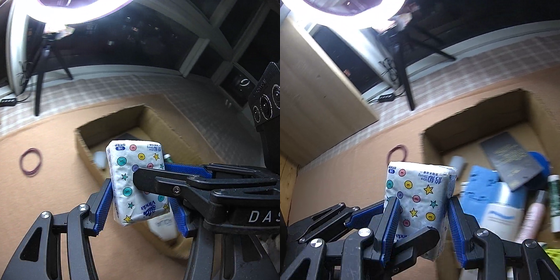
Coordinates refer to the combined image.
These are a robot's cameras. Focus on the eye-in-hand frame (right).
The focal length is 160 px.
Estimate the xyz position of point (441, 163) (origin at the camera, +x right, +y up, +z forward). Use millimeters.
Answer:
(33, -36, 252)

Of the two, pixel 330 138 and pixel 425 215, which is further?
pixel 330 138

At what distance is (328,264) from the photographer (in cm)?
5.6

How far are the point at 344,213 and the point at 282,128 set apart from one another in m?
0.59

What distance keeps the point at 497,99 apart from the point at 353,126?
0.40 m

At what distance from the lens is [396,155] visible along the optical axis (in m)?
0.33

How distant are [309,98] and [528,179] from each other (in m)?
0.54

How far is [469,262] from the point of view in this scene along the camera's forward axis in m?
0.06

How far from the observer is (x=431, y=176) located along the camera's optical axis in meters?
0.12

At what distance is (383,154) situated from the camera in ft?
1.17

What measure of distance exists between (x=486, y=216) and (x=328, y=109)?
46.6cm

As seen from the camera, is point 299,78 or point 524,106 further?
point 299,78

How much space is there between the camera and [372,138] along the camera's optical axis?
41.4 centimetres

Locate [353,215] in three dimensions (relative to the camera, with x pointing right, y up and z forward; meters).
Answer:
(-0.060, -0.066, 0.127)

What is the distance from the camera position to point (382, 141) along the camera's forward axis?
384 millimetres

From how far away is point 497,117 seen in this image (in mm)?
219

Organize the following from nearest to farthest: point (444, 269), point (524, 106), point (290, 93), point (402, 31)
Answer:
point (444, 269) < point (524, 106) < point (402, 31) < point (290, 93)
